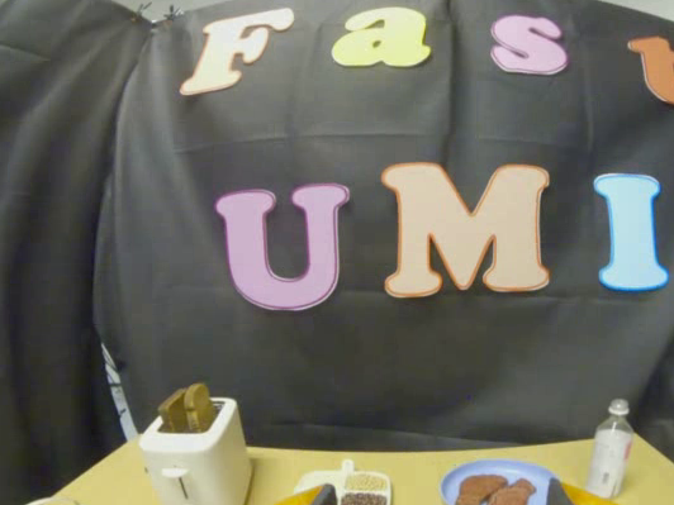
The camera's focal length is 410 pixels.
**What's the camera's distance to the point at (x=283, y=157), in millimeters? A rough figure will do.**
970

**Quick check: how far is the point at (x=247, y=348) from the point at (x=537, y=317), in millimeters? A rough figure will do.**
685

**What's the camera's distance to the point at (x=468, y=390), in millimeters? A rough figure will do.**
856

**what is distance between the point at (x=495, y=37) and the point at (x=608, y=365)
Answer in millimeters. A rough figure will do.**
995

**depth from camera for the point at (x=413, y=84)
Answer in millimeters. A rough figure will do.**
928

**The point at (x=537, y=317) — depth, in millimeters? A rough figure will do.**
832

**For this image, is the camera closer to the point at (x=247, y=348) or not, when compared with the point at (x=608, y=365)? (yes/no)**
no

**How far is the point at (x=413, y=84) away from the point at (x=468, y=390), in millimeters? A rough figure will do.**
849

